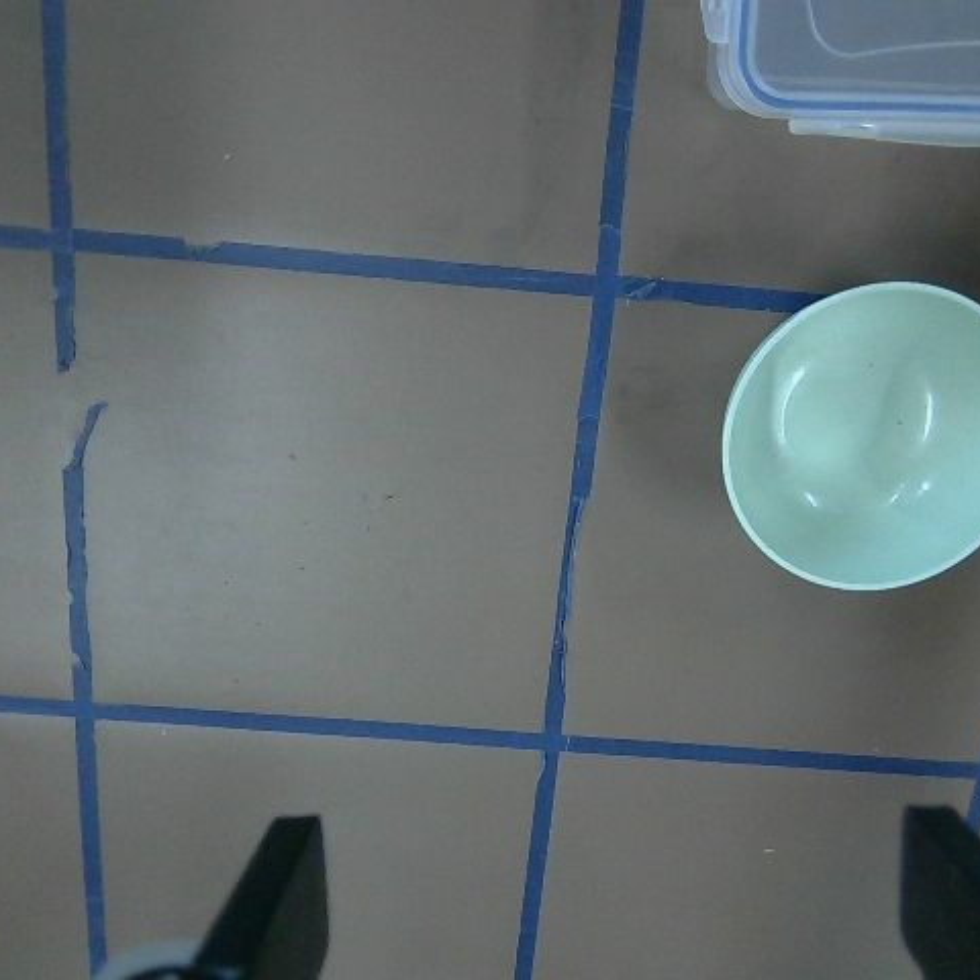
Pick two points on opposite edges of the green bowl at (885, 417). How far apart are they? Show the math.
Real size: about 13.3 cm
Opposite edges: (880, 284), (880, 589)
Apparent size = 589 - 284 = 305 px
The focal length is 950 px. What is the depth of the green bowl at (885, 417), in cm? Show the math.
Depth = focal length * real size / apparent size = 950 * 13.3 / 305 = 41.4 cm
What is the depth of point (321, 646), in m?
0.490
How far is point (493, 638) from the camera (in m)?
0.490
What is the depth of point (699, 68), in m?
0.411
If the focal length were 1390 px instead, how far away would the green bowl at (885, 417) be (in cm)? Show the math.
Depth = focal length * real size / apparent size = 1390 * 13.3 / 305 = 60.6 cm
